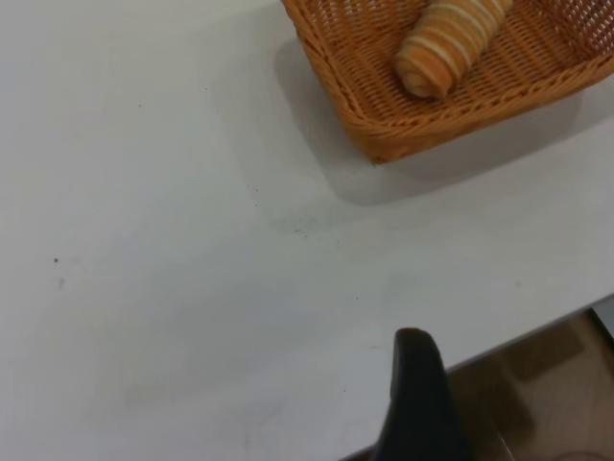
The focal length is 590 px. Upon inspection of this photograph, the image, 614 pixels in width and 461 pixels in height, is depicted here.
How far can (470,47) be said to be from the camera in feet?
1.667

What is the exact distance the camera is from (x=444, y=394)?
9.6 centimetres

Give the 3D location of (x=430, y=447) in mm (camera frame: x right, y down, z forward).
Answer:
(16, 29, 83)

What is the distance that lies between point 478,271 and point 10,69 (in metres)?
0.472

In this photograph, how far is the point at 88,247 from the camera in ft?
1.575

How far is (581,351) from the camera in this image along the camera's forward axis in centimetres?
120.6

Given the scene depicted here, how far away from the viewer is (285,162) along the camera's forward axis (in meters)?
0.515

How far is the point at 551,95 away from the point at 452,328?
0.614 ft

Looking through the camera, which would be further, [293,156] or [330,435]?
[293,156]

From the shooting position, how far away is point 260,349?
439 mm

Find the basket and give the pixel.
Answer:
(384, 114)

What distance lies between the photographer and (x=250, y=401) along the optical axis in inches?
16.62

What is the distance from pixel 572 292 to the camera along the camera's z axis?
0.456 metres

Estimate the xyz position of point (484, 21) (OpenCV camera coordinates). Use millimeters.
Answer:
(148, -187, 515)

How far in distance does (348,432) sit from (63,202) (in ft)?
0.987

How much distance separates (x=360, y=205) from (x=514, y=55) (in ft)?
0.696

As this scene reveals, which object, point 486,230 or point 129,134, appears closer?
point 486,230

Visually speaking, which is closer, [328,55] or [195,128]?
[328,55]

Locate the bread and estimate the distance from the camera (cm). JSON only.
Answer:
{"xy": [446, 43], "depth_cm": 50.1}
